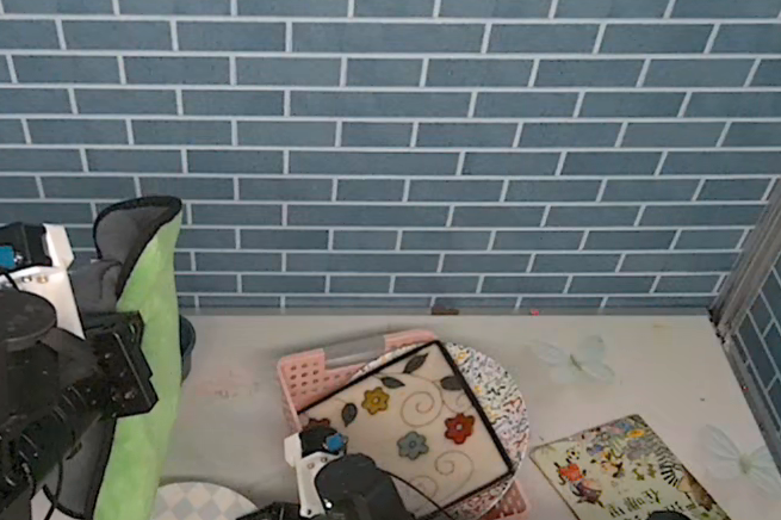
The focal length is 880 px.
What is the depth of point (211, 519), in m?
0.942
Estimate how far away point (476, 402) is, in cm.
101.2
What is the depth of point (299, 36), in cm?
95.9
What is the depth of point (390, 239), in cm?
117.8
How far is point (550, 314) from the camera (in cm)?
127.8
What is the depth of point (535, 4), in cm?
92.8
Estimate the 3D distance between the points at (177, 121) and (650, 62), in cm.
54.1
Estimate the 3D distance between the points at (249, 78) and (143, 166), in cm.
18.1
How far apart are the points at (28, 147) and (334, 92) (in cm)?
37.3
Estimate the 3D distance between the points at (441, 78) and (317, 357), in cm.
35.3
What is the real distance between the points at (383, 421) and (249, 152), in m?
0.366
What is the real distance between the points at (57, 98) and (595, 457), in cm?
76.9
